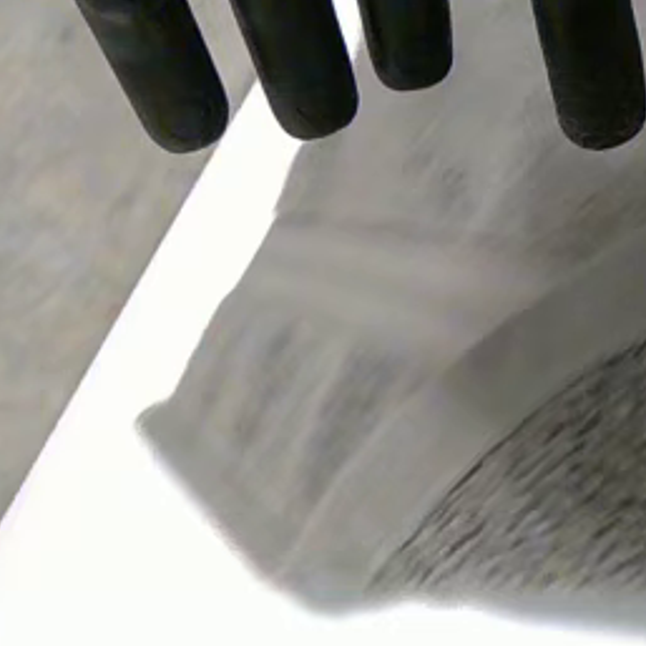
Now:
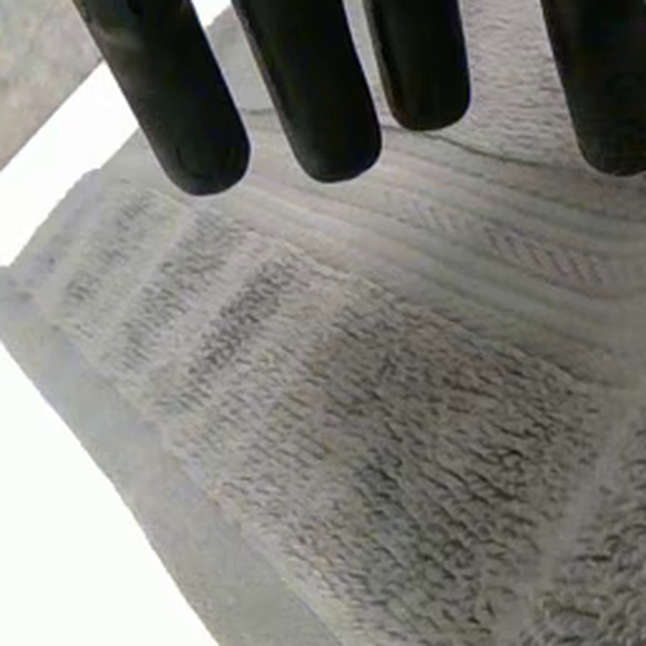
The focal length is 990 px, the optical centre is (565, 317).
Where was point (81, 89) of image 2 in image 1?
[195, 190]
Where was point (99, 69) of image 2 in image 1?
[209, 167]
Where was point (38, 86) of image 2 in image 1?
[156, 195]
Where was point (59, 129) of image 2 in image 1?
[184, 234]
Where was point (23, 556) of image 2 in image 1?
out of view
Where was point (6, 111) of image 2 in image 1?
[133, 225]
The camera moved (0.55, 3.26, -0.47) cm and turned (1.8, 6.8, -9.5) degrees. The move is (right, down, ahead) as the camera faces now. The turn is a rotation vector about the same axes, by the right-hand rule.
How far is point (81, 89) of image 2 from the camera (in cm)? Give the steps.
In image 1: (195, 190)
Lens distortion: small
Corrected for the turn = (195, 190) rotated by (-1.8, -6.8, 9.5) degrees = (82, 144)
Parallax in y = 144 - 89 = 55 px
Pixels from centre = 144 - 317 = -173 px
Depth = (focal length × move down - pixels from centre × move ahead) / parallax = (990 × 3.26 - (-173) × (-0.47)) / 55 = (3227.4 - 81.31) / 55 = 3146.09 / 55 = 57.2 cm
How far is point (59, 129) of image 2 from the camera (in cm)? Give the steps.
In image 1: (184, 234)
Lens distortion: small
Corrected for the turn = (184, 234) rotated by (-1.8, -6.8, 9.5) degrees = (62, 187)
Parallax in y = 187 - 129 = 58 px
Pixels from centre = 187 - 317 = -130 px
Depth = (focal length × move down - pixels from centre × move ahead) / parallax = (990 × 3.26 - (-130) × (-0.47)) / 58 = (3227.4 - 61.1) / 58 = 3166.3 / 58 = 54.6 cm
